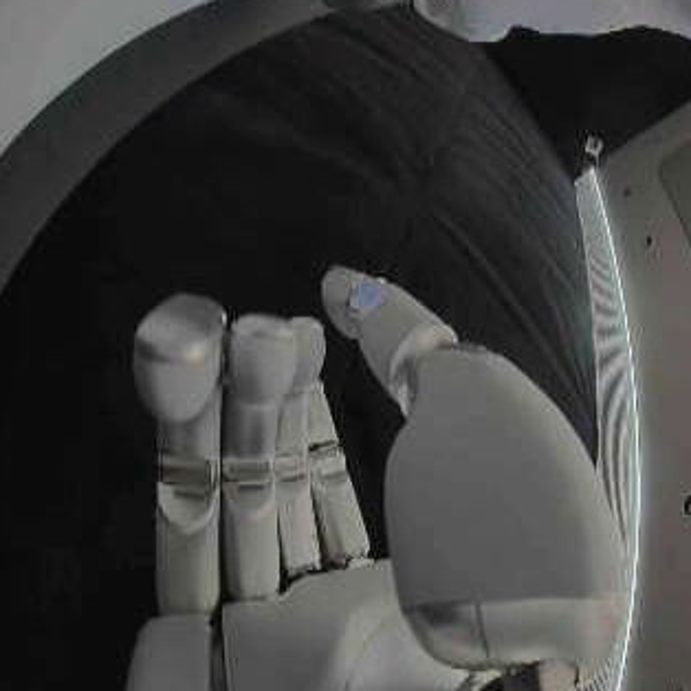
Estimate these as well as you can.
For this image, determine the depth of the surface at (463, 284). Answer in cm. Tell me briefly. 87.1 cm.
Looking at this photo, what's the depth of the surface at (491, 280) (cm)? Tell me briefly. Estimated at 95.0 cm.
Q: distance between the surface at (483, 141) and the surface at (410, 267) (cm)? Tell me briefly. Roughly 91.7 cm in a straight line.
